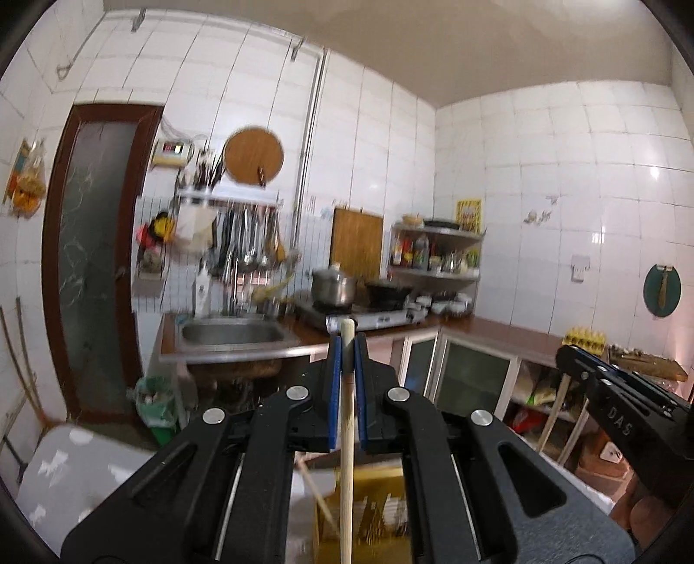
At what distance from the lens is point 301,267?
163.4cm

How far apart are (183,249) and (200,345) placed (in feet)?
1.72

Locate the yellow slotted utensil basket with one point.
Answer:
[386,516]

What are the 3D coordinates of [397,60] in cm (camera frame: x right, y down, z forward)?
(39.9, -169.5, 157.4)

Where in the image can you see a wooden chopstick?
(346, 456)

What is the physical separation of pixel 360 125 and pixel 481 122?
112.6 centimetres

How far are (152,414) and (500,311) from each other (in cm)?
228.3

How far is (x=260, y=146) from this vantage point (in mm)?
1370

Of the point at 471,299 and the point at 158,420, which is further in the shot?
the point at 471,299

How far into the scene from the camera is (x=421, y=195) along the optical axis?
2250 mm

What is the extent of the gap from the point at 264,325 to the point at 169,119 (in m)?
1.26

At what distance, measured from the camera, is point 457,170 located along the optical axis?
2131mm

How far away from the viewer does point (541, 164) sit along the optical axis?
149.3cm

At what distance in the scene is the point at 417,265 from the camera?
2014 millimetres

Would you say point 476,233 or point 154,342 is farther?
point 476,233

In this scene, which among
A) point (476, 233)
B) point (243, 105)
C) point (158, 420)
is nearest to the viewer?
point (158, 420)

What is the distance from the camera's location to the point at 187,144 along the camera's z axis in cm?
111.2

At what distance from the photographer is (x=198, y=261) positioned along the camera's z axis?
1279 mm

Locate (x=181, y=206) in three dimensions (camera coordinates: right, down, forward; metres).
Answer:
(-0.779, -0.329, 1.063)
